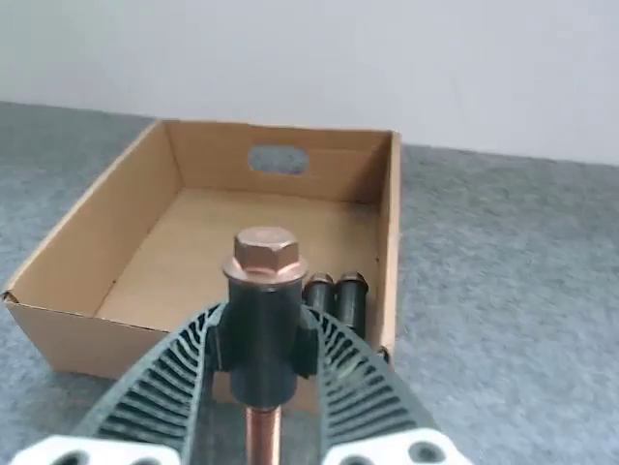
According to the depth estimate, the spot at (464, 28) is 360 millimeters from the camera.
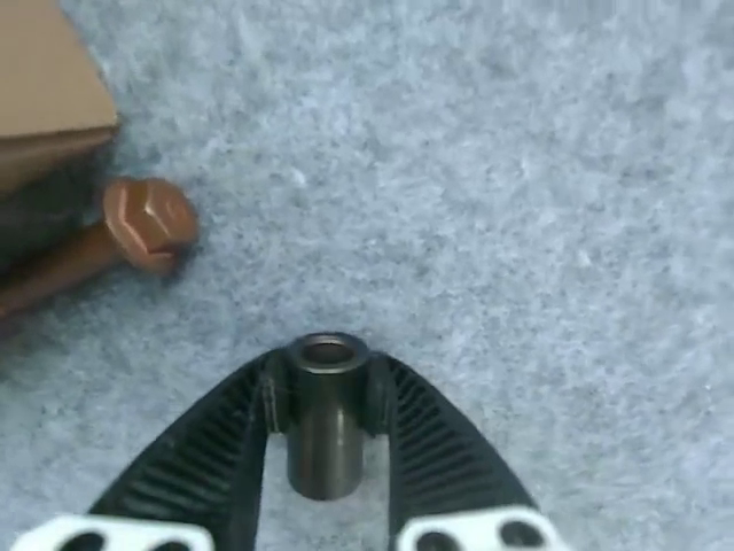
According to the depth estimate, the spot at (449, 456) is 90 millimeters from the camera.
